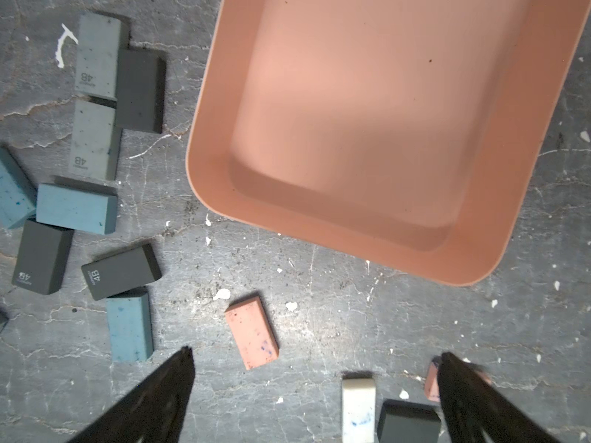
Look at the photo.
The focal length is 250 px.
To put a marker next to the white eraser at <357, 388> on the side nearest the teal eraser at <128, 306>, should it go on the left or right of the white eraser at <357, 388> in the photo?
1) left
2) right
1
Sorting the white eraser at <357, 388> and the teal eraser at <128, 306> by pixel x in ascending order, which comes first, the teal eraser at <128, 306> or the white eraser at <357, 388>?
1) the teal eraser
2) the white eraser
1
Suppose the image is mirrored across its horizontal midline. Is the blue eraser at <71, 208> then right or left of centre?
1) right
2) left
2
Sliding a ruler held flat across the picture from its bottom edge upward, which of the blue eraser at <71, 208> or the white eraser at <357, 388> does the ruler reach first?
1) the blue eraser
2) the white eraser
2
